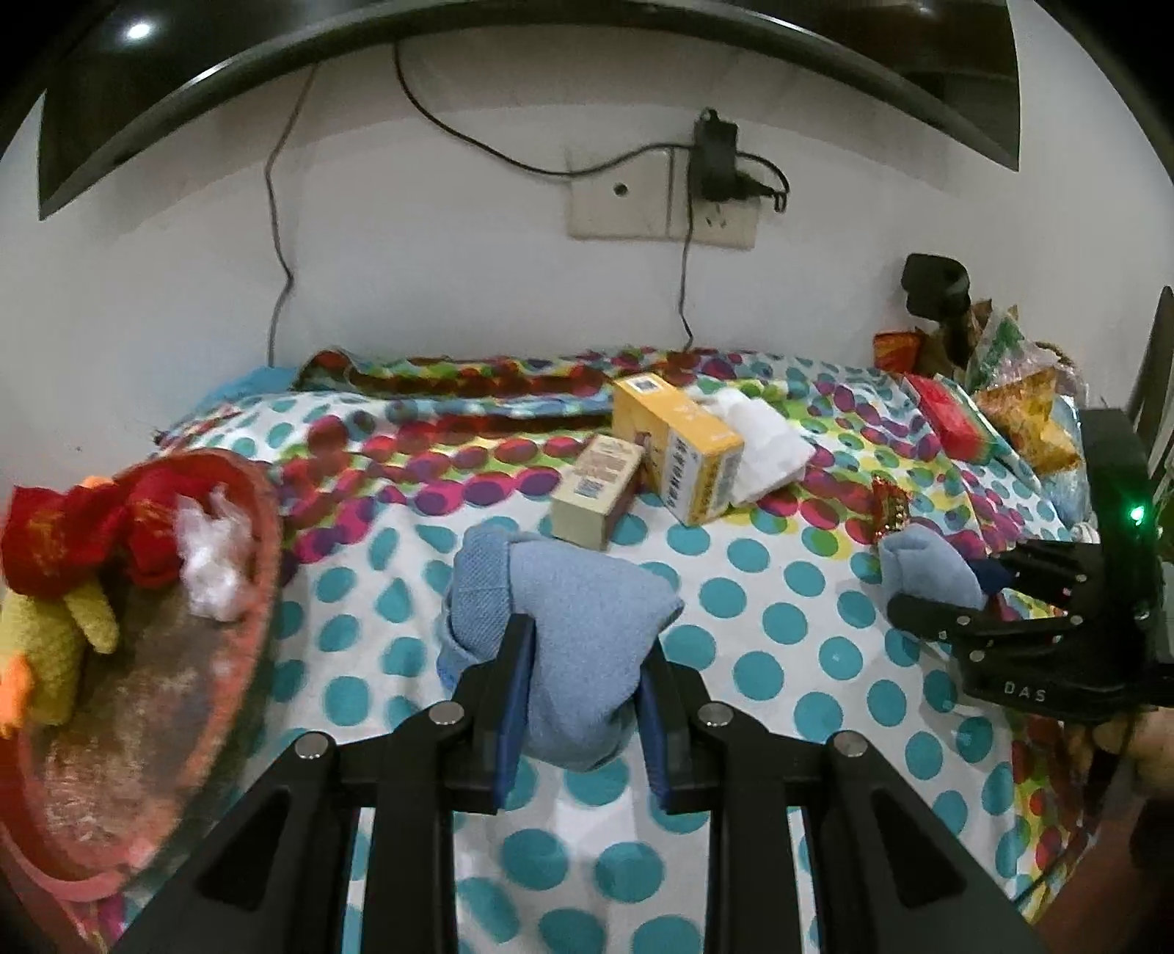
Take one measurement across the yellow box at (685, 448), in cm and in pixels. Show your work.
Physical span ≈ 9.5 cm
Opposite edges: (634, 376), (727, 506)
Apparent span = √((727 − 634)² + (506 − 376)²) = 160 px
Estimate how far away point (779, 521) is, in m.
0.249
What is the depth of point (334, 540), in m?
0.234
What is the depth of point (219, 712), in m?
0.113
